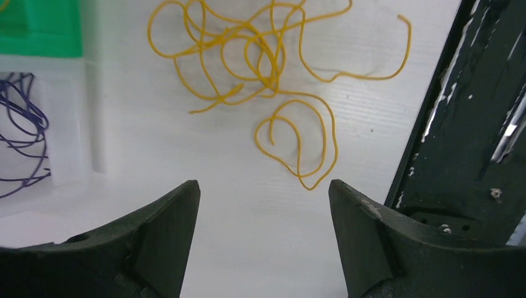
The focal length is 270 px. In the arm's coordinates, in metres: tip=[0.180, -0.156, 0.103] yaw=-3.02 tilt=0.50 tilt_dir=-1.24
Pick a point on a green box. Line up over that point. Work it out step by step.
Green box: pixel (39, 22)
Going straight down, the gripper lands at: (276, 129)
Error right in the image ~ -0.152 m
Error up in the image ~ 0.085 m
Image right, in the arm's axes = (cos(yaw), sin(yaw)) = (cos(-3.02), sin(-3.02)) = (-0.993, -0.121)
Image up, in the arm's axes = (-sin(yaw), cos(yaw)) = (0.121, -0.993)
Move = error right * image right + error up * image up = -0.152 * (-0.993, -0.121) + 0.085 * (0.121, -0.993) = (0.161, -0.066) m
Target = tip + move = (0.180, -0.156) + (0.161, -0.066) = (0.341, -0.222) m
Distance to move = sqrt(0.161**2 + (-0.066)**2) = 0.174 m
Already lined up (within 0.02 m)? 0.174 >= 0.02, so no
